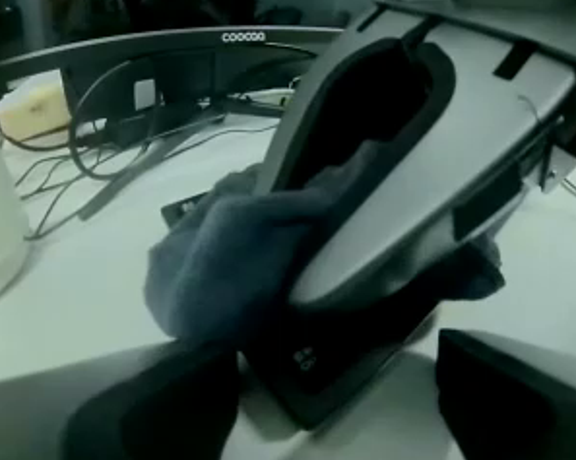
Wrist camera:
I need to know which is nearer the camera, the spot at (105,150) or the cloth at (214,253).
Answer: the cloth at (214,253)
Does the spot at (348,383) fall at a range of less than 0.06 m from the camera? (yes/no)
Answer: no
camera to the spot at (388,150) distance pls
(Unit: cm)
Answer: 8.9 cm
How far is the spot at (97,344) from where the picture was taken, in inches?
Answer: 4.8 in
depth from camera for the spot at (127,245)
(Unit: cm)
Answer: 17.6 cm
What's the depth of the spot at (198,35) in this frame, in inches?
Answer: 8.9 in
